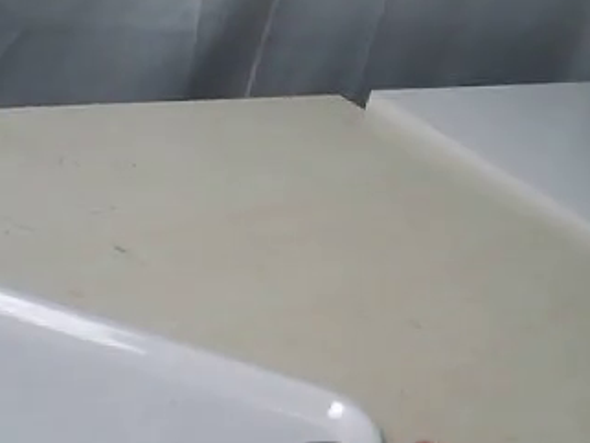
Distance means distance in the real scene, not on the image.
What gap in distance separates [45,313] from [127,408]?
68mm

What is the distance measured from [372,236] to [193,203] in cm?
13.2

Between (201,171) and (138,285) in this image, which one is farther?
(201,171)

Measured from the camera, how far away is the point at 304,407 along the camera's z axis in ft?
1.419

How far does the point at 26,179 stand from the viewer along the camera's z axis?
22.33 inches

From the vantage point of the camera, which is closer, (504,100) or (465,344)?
(465,344)

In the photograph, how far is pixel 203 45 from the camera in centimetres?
89.2

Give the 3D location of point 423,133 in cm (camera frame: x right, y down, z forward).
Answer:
(12.6, -8.6, 88.2)

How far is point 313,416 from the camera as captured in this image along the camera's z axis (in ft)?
1.413

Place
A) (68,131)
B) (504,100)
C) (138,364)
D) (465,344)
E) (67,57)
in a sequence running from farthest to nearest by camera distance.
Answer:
(504,100)
(67,57)
(68,131)
(465,344)
(138,364)

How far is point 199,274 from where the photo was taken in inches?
20.72

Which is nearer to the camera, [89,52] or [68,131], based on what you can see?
[68,131]

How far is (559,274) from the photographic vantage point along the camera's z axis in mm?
702

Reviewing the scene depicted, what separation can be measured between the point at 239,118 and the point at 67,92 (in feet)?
0.499

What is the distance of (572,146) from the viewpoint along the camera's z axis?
1006mm

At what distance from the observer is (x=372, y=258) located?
620 millimetres

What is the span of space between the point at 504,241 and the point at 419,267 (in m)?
0.128

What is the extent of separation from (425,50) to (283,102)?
36.1 cm

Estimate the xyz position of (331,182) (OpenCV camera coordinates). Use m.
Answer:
(0.029, -0.031, 0.721)

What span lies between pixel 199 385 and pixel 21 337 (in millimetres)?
83

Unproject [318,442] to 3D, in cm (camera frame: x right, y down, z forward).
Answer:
(1.1, 10.3, 41.8)

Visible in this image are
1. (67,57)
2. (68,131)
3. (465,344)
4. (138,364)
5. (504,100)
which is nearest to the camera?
(138,364)

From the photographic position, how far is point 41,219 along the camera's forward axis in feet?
1.735
